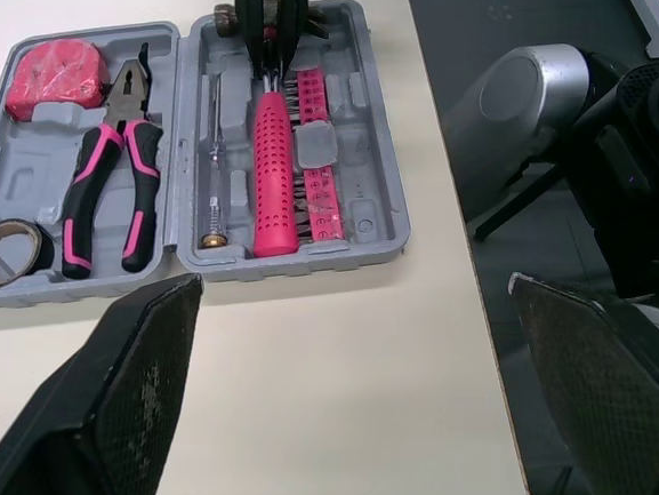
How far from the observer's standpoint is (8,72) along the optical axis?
29.0cm

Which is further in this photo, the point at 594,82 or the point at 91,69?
the point at 594,82

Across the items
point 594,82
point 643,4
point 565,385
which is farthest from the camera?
point 643,4

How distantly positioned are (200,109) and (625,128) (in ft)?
0.886

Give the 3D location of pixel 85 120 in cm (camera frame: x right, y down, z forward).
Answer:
(-15.4, -8.0, 27.6)

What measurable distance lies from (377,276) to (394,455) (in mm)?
86

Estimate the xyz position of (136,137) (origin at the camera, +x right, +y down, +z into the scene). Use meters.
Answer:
(-0.113, -0.064, 0.259)

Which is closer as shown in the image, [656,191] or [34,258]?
[34,258]

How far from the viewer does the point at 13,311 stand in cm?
23.9

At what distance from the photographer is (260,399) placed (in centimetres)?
21.2

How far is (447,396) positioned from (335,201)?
4.34 inches

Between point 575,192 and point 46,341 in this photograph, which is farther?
point 575,192

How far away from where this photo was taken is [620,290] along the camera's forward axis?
0.327 meters

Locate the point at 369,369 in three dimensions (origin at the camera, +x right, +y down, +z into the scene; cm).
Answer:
(1.9, 5.8, 21.6)

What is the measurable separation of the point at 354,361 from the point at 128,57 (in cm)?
26.1

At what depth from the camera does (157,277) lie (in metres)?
0.229

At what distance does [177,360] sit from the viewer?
8.4 centimetres

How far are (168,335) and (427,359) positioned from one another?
16.2 centimetres

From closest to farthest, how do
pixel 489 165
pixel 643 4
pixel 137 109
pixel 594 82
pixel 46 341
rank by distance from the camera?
pixel 46 341, pixel 137 109, pixel 594 82, pixel 489 165, pixel 643 4

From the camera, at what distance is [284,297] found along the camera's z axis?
9.20 inches

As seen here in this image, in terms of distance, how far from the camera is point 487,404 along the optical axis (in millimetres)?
207

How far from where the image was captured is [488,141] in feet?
1.255

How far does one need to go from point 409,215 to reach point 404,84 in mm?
111
